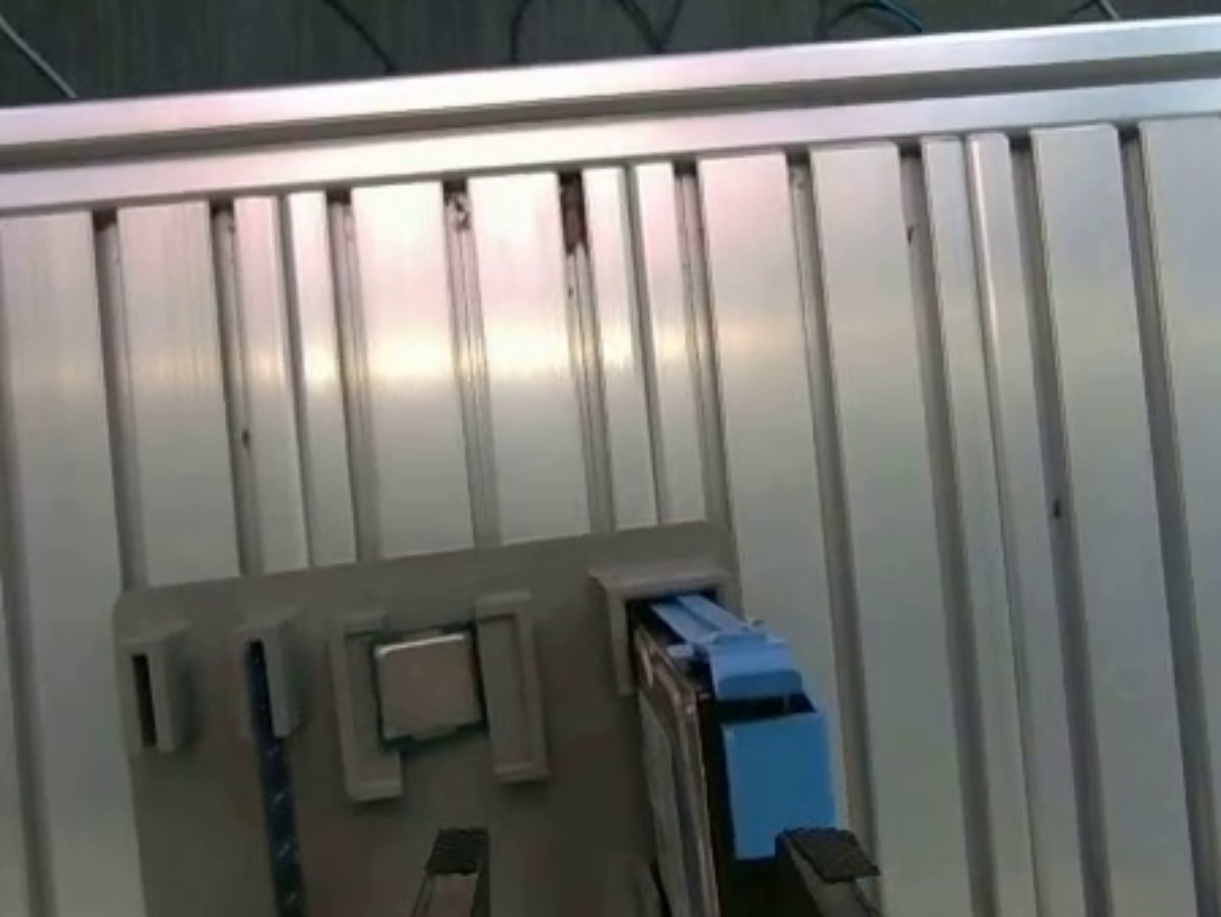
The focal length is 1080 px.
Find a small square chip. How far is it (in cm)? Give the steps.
Pixel: (425, 681)
Endpoints: (421, 638), (434, 738)
Apparent size = sqrt((434 - 421)^2 + (738 - 638)^2) = 101 px
Actual size ≈ 3.3 cm
Depth = focal length * actual size / apparent size = 1080 * 3.3 / 101 = 35.3 cm
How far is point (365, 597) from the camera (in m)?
0.357
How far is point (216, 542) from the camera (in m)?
0.365
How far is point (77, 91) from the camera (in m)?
1.202
